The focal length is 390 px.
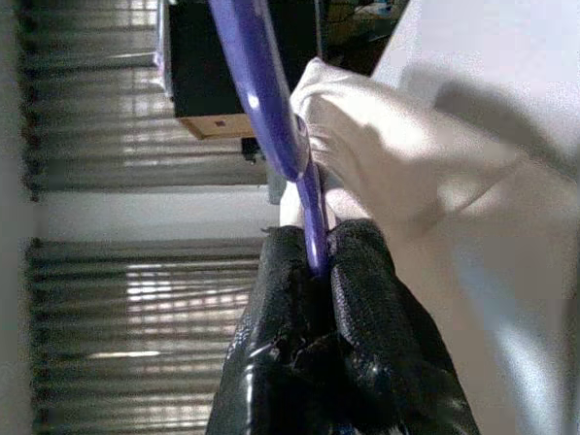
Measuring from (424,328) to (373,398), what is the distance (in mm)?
14

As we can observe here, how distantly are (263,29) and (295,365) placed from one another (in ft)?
0.16

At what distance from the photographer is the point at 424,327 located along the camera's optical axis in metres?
0.06

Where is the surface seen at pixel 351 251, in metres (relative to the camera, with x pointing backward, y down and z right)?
(-0.074, 0.007, 0.012)

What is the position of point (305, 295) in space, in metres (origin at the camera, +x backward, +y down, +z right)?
(-0.068, 0.014, 0.003)

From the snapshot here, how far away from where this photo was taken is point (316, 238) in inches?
2.98

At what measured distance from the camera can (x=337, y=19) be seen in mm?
915

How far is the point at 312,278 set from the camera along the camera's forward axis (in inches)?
2.87

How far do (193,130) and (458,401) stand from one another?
101.7cm

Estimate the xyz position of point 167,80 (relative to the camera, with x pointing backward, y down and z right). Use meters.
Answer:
(-0.885, -0.310, -0.275)

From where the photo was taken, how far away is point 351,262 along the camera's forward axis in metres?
0.07

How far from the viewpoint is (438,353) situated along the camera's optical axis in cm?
6.0

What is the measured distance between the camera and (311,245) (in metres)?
0.08

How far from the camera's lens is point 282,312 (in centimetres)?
6.3

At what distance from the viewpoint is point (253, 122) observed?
0.06 meters

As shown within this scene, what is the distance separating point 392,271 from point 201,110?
873 mm

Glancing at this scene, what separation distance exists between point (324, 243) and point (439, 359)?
29 millimetres
